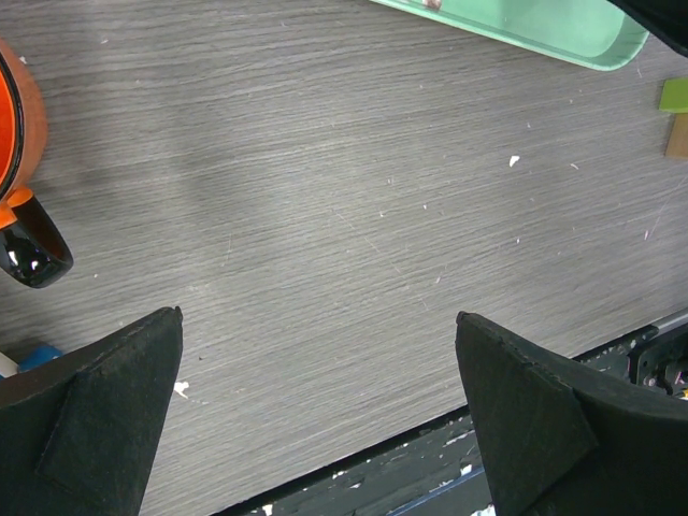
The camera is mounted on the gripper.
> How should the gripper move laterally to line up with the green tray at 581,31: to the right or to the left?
Right.
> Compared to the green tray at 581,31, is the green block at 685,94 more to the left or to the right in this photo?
Right.
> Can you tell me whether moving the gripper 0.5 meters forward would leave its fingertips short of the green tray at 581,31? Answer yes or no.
No.
